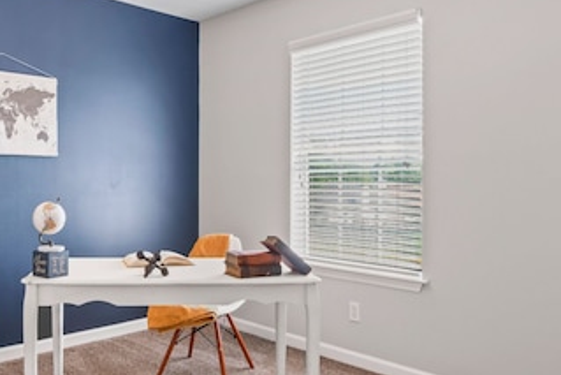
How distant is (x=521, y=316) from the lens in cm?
294

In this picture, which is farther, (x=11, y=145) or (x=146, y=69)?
(x=146, y=69)

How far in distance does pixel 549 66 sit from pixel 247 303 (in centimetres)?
251

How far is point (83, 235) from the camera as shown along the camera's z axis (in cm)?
361

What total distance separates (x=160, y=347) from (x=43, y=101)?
6.26 feet

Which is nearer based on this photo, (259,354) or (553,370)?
(553,370)

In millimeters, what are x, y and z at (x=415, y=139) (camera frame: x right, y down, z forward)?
(752, -277, 3294)

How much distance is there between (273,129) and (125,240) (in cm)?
141

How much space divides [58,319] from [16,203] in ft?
3.41

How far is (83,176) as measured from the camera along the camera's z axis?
142 inches

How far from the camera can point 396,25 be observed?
3.32m

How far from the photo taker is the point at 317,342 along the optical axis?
2.21 metres

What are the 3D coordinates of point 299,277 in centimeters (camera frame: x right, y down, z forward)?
(6, 37, 223)

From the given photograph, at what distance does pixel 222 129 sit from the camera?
4.29m

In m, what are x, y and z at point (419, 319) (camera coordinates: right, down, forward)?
(0.76, 0.76, 3.26)

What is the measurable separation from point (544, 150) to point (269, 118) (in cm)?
177

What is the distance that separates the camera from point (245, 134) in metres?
4.14

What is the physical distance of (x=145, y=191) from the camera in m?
4.05

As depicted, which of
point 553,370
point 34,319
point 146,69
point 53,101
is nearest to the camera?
point 34,319

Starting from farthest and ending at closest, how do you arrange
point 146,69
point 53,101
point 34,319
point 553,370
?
point 146,69, point 53,101, point 553,370, point 34,319

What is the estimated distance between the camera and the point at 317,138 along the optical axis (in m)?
3.73

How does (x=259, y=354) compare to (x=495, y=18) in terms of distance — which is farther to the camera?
(x=259, y=354)

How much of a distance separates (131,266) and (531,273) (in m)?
1.98
